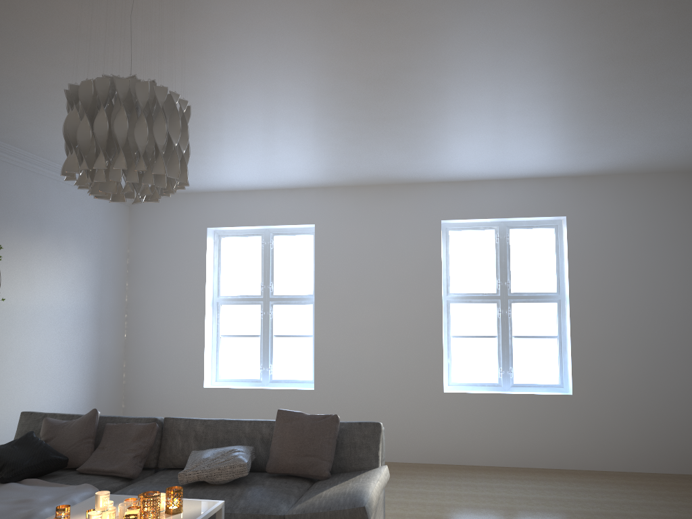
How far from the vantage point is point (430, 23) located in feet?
9.40

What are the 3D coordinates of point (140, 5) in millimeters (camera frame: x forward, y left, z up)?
(2700, 924, 1186)

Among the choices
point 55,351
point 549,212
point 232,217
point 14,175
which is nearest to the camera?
point 14,175

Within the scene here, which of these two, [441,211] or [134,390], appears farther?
[134,390]

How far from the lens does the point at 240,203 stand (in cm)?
646

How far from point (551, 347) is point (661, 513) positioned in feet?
6.39

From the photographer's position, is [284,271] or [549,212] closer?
[549,212]

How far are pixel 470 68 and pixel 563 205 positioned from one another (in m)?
2.90

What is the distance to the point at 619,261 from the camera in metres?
5.70

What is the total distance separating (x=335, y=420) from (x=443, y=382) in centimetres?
244

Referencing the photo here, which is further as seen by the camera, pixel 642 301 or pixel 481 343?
pixel 481 343

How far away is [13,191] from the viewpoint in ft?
16.3

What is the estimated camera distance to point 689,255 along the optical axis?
18.3ft

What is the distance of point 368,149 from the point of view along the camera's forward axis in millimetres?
4911

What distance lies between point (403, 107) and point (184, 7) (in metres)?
1.68

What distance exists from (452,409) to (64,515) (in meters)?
3.93

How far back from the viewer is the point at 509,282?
20.0ft

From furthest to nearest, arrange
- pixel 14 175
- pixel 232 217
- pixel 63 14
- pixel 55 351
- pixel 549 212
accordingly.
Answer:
1. pixel 232 217
2. pixel 549 212
3. pixel 55 351
4. pixel 14 175
5. pixel 63 14

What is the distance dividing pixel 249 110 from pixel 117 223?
10.2ft

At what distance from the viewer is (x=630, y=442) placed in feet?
18.2

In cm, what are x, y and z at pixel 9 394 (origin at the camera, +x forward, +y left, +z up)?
(487, 274, -102)

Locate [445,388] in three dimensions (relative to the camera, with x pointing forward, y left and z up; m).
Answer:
(6.09, -1.01, -1.21)

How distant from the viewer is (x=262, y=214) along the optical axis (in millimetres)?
6404
